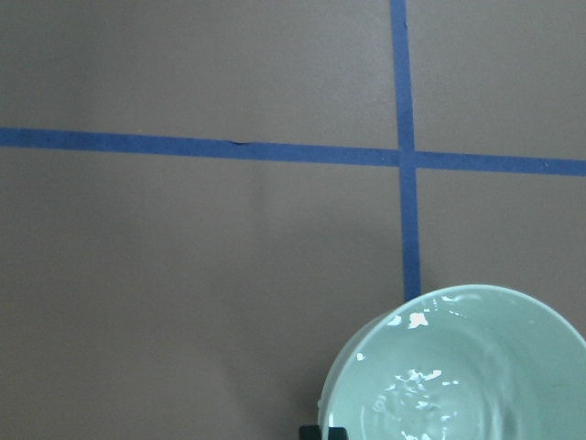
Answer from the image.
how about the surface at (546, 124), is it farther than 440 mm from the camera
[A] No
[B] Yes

A

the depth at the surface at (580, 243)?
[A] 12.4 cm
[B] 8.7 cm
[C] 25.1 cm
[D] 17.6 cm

C

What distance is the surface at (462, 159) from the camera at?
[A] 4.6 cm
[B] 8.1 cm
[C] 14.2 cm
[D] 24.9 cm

D

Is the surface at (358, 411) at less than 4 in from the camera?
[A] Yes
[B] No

B

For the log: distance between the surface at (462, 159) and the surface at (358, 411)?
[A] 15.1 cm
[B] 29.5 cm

A

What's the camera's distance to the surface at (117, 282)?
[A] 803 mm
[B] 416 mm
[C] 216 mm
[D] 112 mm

C

